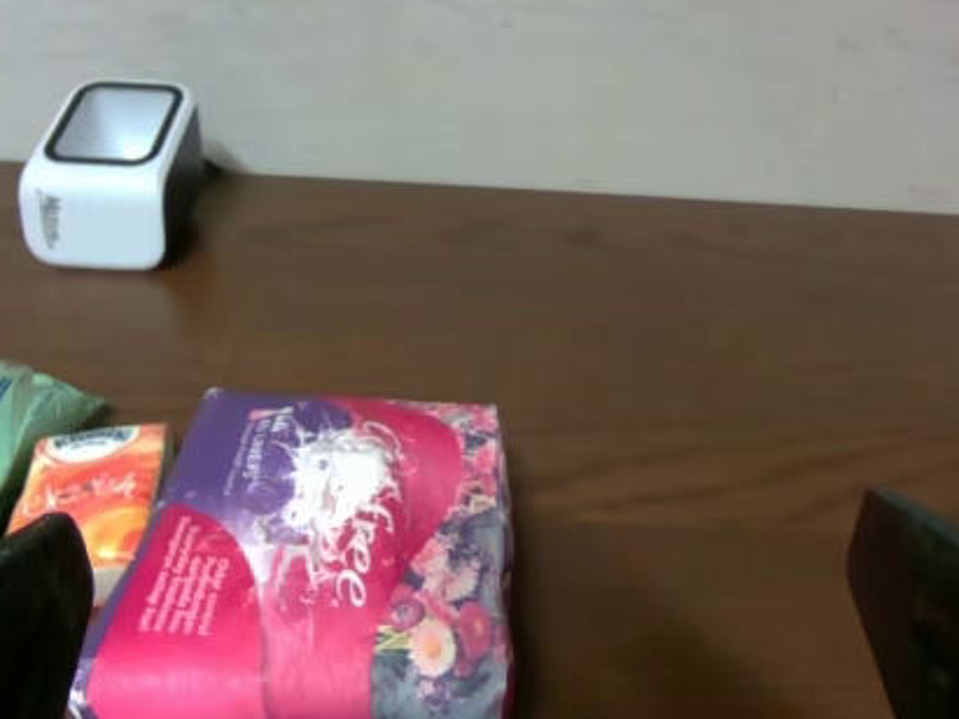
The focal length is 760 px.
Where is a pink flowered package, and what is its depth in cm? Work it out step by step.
Position in the image: (306, 603)
Opposite edges: (138, 554), (509, 554)
Size in the image = 509 - 138 = 371 px
Real size: about 11.2 cm
Distance = focal length * real size / size in the image = 760 * 11.2 / 371 = 22.9 cm
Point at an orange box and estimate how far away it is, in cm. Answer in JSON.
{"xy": [94, 465], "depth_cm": 28.9}
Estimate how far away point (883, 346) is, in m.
0.445
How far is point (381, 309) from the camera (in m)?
0.451
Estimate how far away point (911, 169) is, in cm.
58.2
